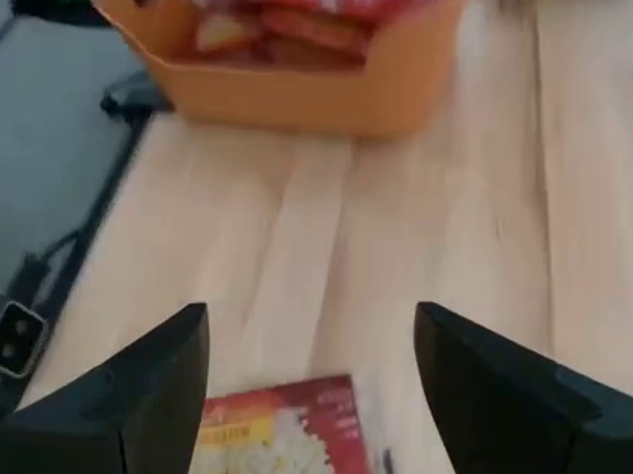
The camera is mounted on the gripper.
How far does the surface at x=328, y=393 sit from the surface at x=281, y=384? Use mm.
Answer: It's about 34mm.
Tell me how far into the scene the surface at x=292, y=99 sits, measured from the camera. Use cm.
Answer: 37.7cm, roughly.
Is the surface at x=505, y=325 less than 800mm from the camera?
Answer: Yes.
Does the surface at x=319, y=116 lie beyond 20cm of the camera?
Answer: Yes.
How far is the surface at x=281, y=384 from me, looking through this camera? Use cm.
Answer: I'd estimate 30.6cm.
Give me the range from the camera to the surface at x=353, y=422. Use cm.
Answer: Looks like 27.8cm.
